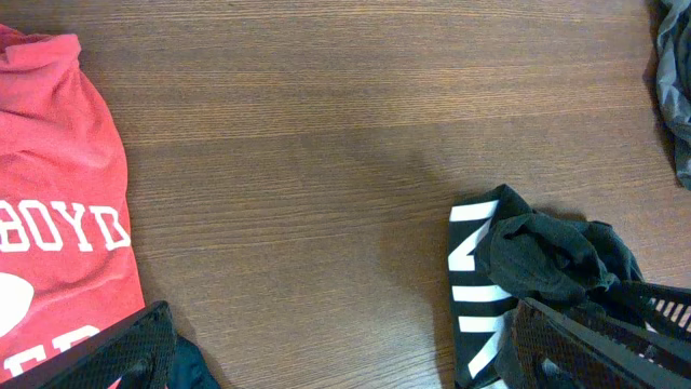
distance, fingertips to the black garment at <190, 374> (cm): 27.7
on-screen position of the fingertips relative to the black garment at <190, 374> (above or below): above
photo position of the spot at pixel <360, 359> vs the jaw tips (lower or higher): lower
